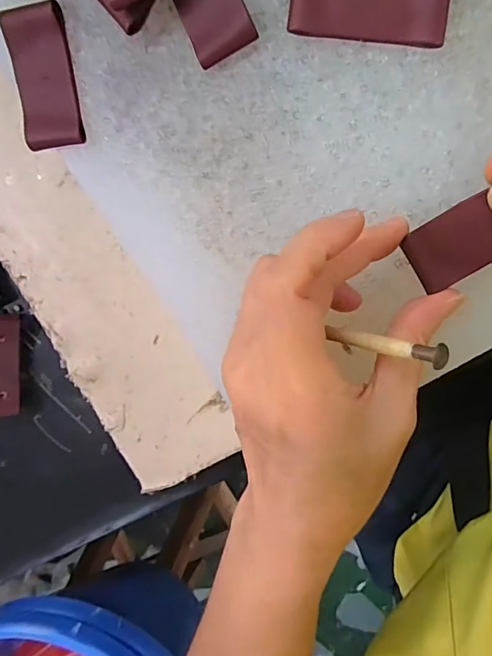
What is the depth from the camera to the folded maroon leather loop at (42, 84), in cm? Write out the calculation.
Edges: (27, 4), (59, 148)
Real span parallel to the image plane ~ 6.6 cm
Span in pixels = sqrt((59 - 27)**2 + (148 - 4)**2) = 148 px
Focal length ~ 470 px
Distance = focal length * real span / span in pixels = 470 * 6.6 / 148 = 21.0 cm
